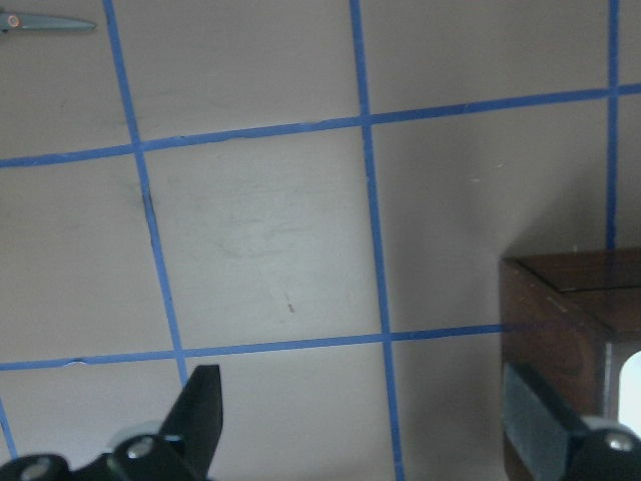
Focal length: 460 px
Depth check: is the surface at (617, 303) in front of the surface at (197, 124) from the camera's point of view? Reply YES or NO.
YES
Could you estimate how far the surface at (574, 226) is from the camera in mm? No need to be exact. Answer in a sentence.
In camera coordinates, the surface at (574, 226) has a depth of 476 mm.
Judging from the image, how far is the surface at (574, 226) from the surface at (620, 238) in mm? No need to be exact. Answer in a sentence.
From the surface at (574, 226) to the surface at (620, 238) it is 49 mm.
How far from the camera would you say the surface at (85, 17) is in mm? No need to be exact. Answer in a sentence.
Looking through the camera, the surface at (85, 17) is about 468 mm away.
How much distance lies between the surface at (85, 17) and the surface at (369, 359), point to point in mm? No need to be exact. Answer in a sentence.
Measured in 3D, the distance from the surface at (85, 17) to the surface at (369, 359) is 464 mm.
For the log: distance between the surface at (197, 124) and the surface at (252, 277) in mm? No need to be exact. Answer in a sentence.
The surface at (197, 124) and the surface at (252, 277) are 169 mm apart.
